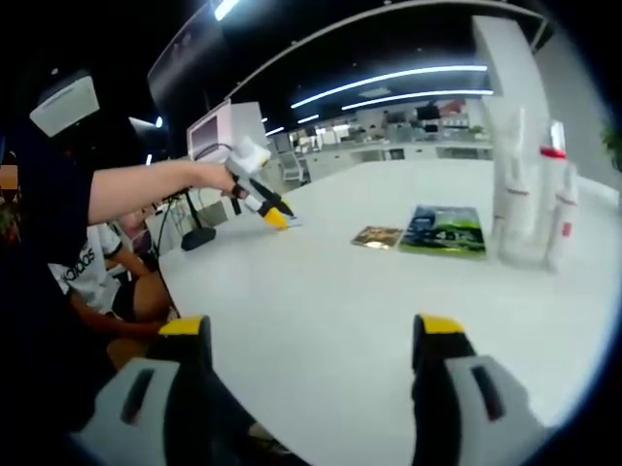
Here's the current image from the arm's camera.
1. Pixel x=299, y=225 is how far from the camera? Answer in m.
It's 0.406 m away.
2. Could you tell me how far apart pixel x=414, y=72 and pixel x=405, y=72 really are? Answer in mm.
Best guess: 198 mm.
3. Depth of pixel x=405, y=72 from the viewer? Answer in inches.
118.2 in from the camera.
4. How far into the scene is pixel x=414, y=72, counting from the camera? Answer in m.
It's about 2.914 m away.
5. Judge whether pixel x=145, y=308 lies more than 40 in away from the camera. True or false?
false
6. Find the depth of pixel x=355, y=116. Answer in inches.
Somewhere near 165.5 in.
